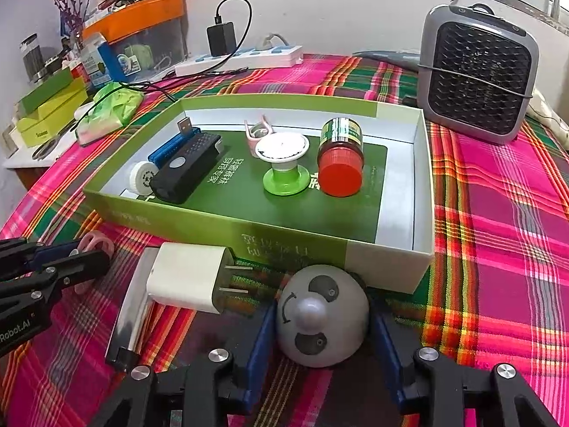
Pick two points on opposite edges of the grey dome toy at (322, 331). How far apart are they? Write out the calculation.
Physical size ≈ 4.5 cm
Endpoints: (322, 264), (322, 368)
Size in the image = 368 − 264 = 104 px
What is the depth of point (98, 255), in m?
0.13
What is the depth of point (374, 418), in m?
0.09
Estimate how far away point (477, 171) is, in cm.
19.2
